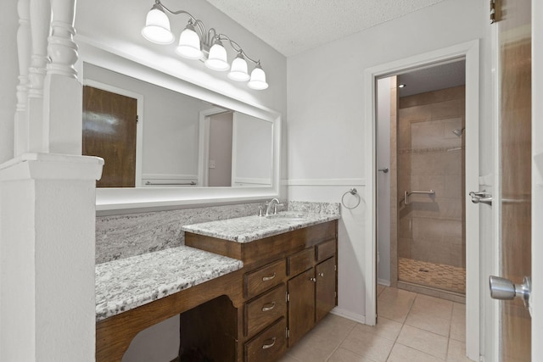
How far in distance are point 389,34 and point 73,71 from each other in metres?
2.22

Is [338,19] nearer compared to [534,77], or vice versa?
[534,77]

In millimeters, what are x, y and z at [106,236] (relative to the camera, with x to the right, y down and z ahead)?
(-811, 275, 1238)

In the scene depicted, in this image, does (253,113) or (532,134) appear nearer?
(532,134)

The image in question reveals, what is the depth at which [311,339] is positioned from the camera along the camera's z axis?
6.10ft

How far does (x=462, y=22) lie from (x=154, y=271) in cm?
245

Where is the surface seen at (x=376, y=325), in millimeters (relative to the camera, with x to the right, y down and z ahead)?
(851, 1171, 2045)

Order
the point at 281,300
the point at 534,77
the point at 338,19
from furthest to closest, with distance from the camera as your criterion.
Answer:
the point at 338,19 → the point at 281,300 → the point at 534,77

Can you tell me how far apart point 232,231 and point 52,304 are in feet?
3.03

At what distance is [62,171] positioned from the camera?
54cm

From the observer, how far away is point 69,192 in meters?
0.56

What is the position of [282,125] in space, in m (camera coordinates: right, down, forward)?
(0.11, -0.55, 2.50)

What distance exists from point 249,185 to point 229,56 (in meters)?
1.04

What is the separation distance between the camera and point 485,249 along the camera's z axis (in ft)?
4.97

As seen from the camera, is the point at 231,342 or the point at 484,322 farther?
the point at 484,322

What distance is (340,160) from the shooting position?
2.22m

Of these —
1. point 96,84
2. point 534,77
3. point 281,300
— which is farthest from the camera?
point 281,300

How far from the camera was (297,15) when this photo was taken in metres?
1.95

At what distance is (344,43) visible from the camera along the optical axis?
2.23 m

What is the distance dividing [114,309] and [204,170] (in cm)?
108

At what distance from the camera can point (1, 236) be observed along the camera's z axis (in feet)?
2.53

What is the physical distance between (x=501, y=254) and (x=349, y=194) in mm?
1486

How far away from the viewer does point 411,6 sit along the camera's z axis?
1856mm
